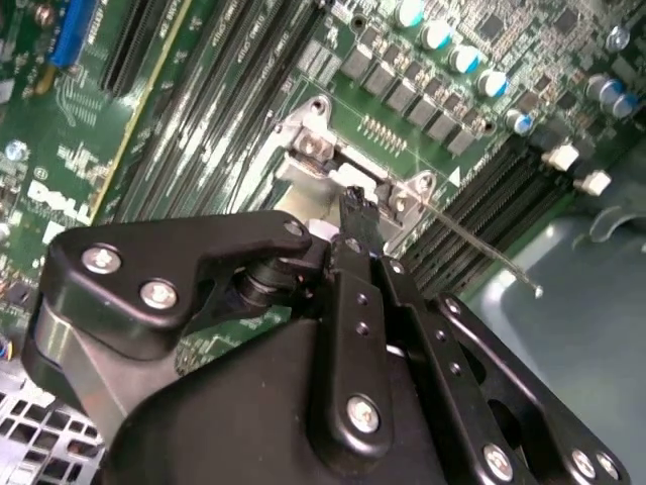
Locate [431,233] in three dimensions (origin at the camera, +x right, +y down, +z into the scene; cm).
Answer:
(5.0, -0.3, 18.2)

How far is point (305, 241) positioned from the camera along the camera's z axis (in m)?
0.113

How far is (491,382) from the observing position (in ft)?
0.338

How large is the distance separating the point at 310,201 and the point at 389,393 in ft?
0.352

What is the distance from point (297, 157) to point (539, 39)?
0.099m

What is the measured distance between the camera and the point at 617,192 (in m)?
0.166

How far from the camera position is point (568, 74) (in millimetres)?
151

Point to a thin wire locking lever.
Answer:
[482, 246]

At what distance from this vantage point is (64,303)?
0.216 feet

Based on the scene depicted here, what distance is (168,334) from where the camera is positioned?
0.220ft

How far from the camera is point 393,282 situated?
11.7cm

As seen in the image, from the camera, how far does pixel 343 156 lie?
0.162m

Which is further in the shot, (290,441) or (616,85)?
(616,85)

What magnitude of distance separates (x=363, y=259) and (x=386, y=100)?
6.6cm

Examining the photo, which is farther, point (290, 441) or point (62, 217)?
point (62, 217)

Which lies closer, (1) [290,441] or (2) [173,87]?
(1) [290,441]

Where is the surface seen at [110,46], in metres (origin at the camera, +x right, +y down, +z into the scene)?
(-0.077, -0.070, 0.143)

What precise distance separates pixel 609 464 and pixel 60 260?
115 mm
